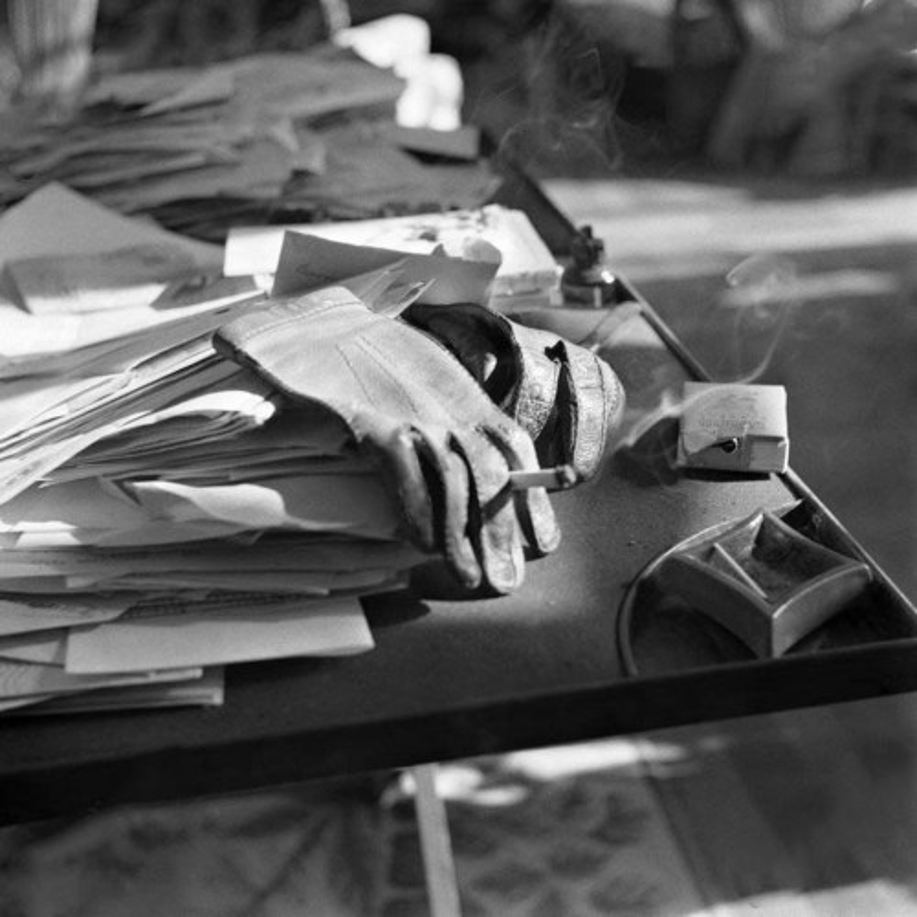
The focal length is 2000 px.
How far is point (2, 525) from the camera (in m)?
1.079
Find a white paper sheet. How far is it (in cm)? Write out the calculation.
Position in the image: (220, 637)
Opposite edges: (66, 651), (367, 626)
Apparent size = sqrt((367 - 66)^2 + (651 - 626)^2) = 302 px
True size ≈ 15.9 cm
Depth = focal length * true size / apparent size = 2000 * 15.9 / 302 = 105.3 cm
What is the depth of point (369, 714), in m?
1.013
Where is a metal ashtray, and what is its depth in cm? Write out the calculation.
Position in the image: (763, 582)
Opposite edges: (657, 573), (861, 589)
Apparent size = sqrt((861 - 657)^2 + (589 - 573)^2) = 205 px
True size ≈ 11.0 cm
Depth = focal length * true size / apparent size = 2000 * 11.0 / 205 = 107.3 cm
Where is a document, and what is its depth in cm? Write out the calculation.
Position in the image: (422, 237)
Opposite edges: (228, 237), (554, 259)
Apparent size = sqrt((554 - 228)^2 + (259 - 237)^2) = 327 px
True size ≈ 25.0 cm
Depth = focal length * true size / apparent size = 2000 * 25.0 / 327 = 152.9 cm
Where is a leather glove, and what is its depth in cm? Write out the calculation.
Position in the image: (409, 428)
Opposite edges: (270, 303), (545, 552)
Apparent size = sqrt((545 - 270)^2 + (552 - 303)^2) = 371 px
True size ≈ 20.5 cm
Depth = focal length * true size / apparent size = 2000 * 20.5 / 371 = 110.5 cm
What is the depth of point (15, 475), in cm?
111.0
